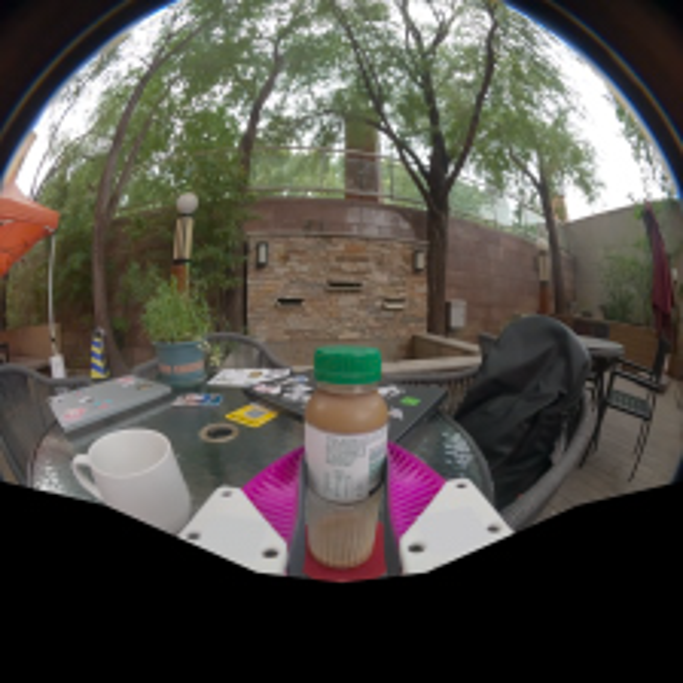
blue-grey container (x, y): column 181, row 361
table (x, y): column 184, row 416
lamp post position in the image: column 184, row 239
depth at the brick wall at pixel column 330, row 282: 3.6 m.
camera distance difference pixel column 205, row 157 vs pixel column 160, row 513: 2.1 m.
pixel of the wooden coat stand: Not in this picture.
